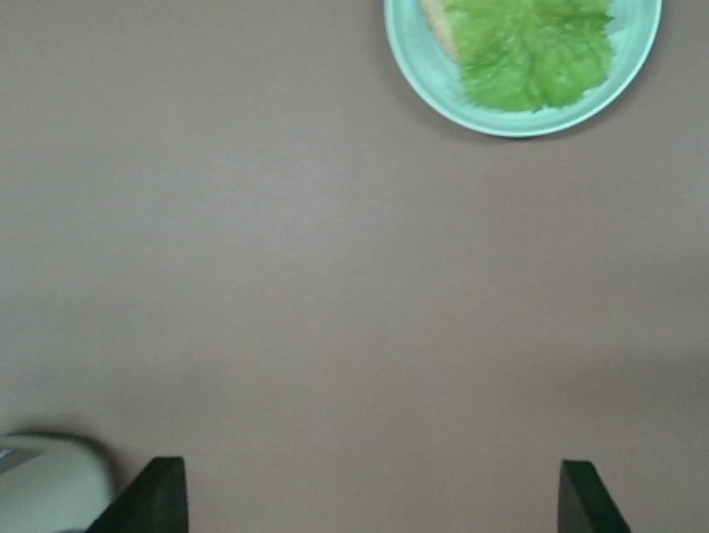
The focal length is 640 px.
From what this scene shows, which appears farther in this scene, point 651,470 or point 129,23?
point 129,23

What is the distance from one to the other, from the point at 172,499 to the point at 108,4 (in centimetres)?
50.4

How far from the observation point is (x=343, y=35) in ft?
1.64

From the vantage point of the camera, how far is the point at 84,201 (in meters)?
0.56

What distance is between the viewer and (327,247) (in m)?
0.52

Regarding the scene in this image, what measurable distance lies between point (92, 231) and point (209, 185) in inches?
4.47

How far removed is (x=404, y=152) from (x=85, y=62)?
0.927ft

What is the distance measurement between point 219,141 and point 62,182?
0.478 ft

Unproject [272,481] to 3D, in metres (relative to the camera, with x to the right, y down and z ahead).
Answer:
(-0.068, 0.180, 0.540)

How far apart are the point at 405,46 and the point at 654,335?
0.29 m

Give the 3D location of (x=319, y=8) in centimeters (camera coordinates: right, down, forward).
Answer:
(-2.7, -20.5, 50.4)

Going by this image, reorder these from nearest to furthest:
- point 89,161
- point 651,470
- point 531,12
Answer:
point 531,12, point 651,470, point 89,161

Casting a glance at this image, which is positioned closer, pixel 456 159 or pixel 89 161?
pixel 456 159

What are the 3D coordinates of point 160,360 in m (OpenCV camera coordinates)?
(-0.163, 0.080, 0.555)

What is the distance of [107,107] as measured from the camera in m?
0.55

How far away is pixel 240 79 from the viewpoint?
52.2 centimetres

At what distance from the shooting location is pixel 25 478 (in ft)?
1.62

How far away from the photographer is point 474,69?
45.8 centimetres

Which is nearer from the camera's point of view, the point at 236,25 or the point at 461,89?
the point at 461,89

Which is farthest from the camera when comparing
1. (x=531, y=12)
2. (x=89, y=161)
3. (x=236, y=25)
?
(x=89, y=161)

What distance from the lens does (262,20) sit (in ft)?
1.69

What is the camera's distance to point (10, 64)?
566 mm

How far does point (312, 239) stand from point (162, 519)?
38.3 centimetres
